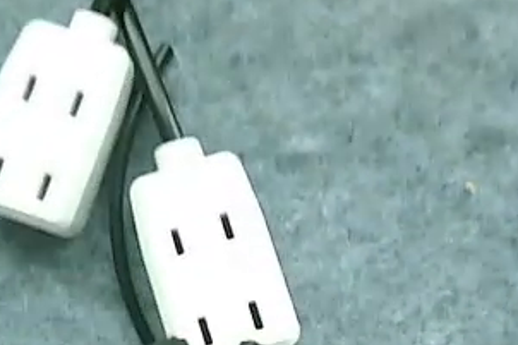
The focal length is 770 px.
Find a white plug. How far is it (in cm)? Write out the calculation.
Pixel: (52, 119)
Endpoints: (14, 220), (89, 12)
Size in pixels = √((89 − 14)² + (220 − 12)²) = 221 px
Actual size ≈ 5.6 cm
Depth = focal length × actual size / size in pixels = 770 × 5.6 / 221 = 19.5 cm
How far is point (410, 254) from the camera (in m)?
0.194
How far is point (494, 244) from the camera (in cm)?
19.3
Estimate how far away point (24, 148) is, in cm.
18.4
